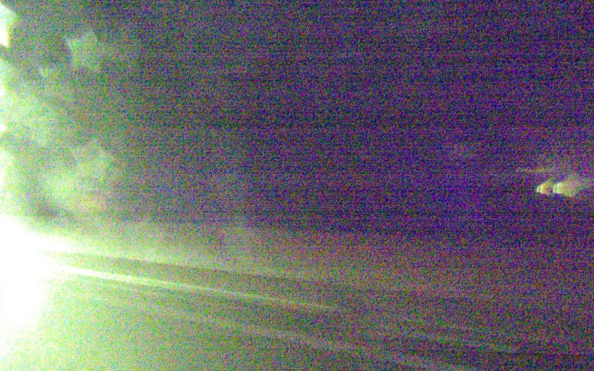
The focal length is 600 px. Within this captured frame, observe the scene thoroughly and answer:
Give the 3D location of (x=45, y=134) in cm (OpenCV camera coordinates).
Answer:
(-163, -31, 376)

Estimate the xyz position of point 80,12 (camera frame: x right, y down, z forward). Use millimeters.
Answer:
(-705, -545, 1895)

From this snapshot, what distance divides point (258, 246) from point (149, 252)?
2242 millimetres

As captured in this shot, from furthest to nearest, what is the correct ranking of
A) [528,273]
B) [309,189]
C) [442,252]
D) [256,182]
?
[256,182], [309,189], [442,252], [528,273]

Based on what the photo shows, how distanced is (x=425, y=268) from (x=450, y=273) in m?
0.33

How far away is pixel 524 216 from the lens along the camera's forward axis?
6.72 m

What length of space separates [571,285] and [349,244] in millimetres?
2352

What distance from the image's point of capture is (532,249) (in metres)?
5.75

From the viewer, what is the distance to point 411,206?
324 inches

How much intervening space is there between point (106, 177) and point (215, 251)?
6.02 metres

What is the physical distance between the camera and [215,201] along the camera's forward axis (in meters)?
10.6

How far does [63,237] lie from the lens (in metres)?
10.7

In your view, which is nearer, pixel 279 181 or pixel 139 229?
pixel 139 229

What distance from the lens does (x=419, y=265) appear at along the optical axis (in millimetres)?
6462

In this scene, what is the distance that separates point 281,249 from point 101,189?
6.73 metres

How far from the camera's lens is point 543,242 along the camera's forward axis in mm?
5707

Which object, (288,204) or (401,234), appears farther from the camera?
(288,204)

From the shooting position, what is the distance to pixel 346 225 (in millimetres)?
7610

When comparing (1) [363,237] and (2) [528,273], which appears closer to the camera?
(2) [528,273]

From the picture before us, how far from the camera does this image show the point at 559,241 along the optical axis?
5.64m

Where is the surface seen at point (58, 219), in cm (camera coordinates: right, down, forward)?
(-465, 64, 1138)

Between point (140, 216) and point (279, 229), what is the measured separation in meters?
3.25

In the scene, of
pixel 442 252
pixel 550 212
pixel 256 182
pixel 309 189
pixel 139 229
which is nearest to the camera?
pixel 442 252
